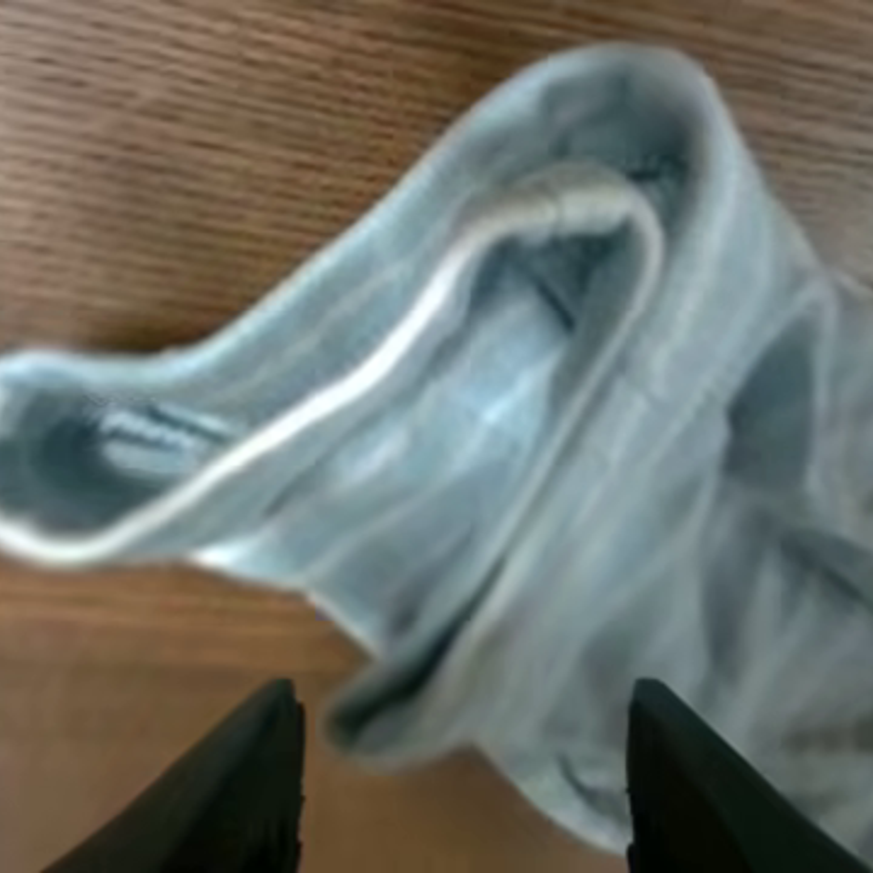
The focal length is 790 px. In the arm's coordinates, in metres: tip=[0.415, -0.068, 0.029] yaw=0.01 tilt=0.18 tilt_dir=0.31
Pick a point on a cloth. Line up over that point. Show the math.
Cloth: pixel (488, 476)
Spot straight below the gripper: (430, 564)
Offset right in the image ≈ 0.009 m
Offset up in the image ≈ 0.016 m
Image right, in the arm's axes = (cos(yaw), sin(yaw)) = (cos(0.01), sin(0.01)) = (1.000, 0.010)
Image up, in the arm's axes = (-sin(yaw), cos(yaw)) = (-0.010, 1.000)
Move = offset right × image right + offset up × image up = 0.009 × (1.000, 0.010) + 0.016 × (-0.010, 1.000) = (0.009, 0.016) m
Goal = tip + move = (0.415, -0.068) + (0.009, 0.016) = (0.424, -0.052) m
Length of the move = √(0.009² + 0.016²) = 0.018 m
Lined up before the move (within 0.02 m)? 0.018 < 0.02, so yes
